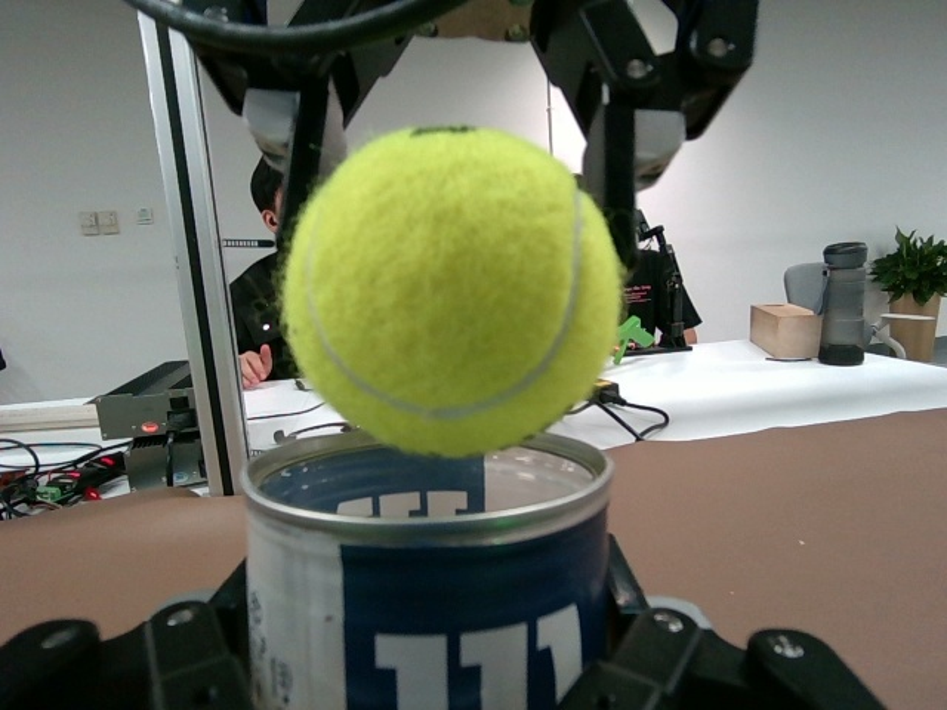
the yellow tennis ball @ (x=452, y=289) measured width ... 2.1 in
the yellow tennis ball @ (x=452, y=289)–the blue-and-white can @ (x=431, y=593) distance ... 2.0 in
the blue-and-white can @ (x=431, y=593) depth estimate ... 3.8 in
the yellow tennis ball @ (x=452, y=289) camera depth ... 3.2 in
